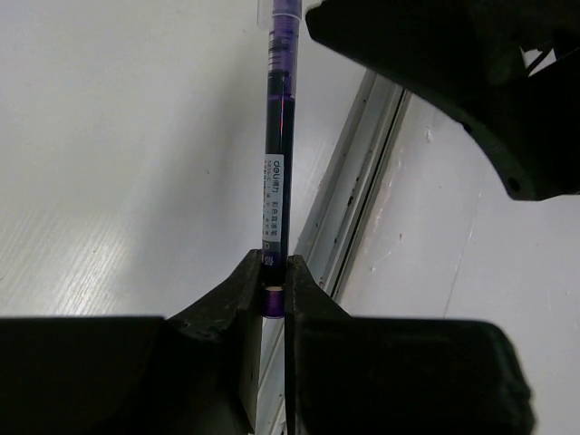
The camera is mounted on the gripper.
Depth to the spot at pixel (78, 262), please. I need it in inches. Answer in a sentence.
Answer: In camera coordinates, the spot at pixel (78, 262) has a depth of 11.2 inches.
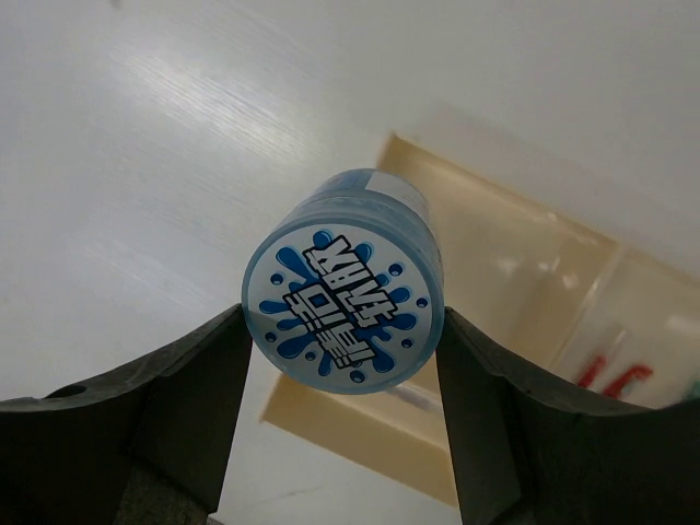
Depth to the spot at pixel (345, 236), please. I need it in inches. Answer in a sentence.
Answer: In camera coordinates, the spot at pixel (345, 236) has a depth of 4.8 inches.
